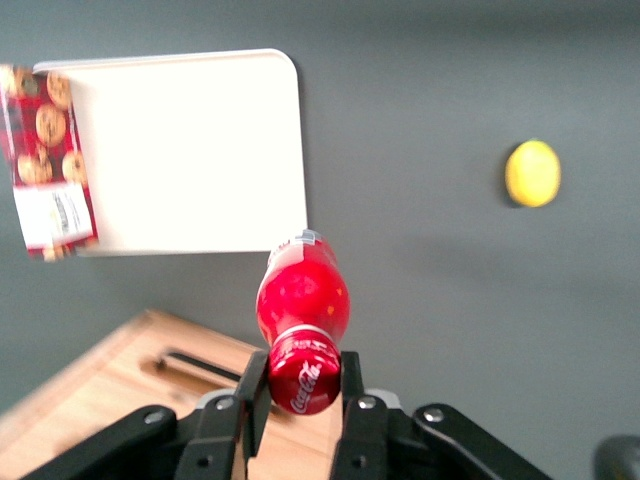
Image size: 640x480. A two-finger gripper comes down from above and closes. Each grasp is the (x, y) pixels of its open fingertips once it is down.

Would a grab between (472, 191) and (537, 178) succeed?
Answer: No

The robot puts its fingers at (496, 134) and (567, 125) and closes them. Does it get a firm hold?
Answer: No

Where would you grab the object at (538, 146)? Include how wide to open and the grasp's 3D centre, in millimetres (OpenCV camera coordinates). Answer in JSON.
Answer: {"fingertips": [[525, 207], [536, 138]], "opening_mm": 90, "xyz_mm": [269, -87, 500]}

